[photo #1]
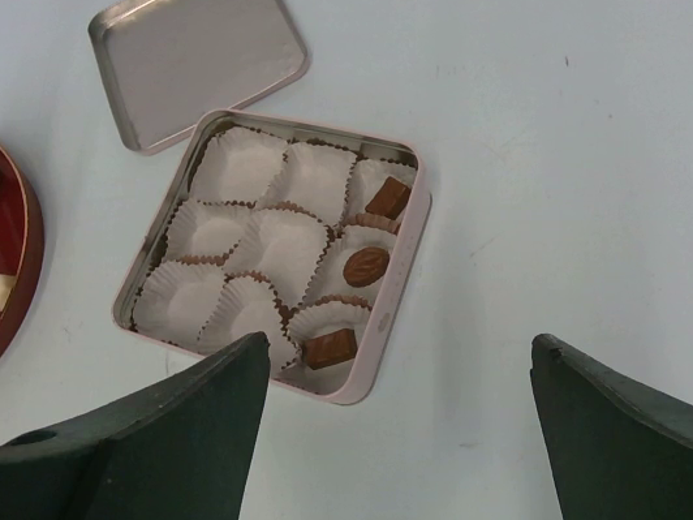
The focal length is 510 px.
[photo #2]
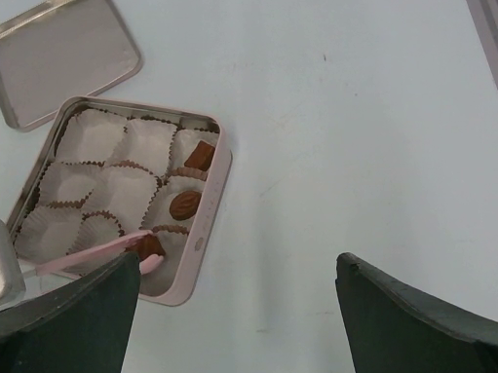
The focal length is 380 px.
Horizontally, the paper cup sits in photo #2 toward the left.
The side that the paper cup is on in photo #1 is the left.
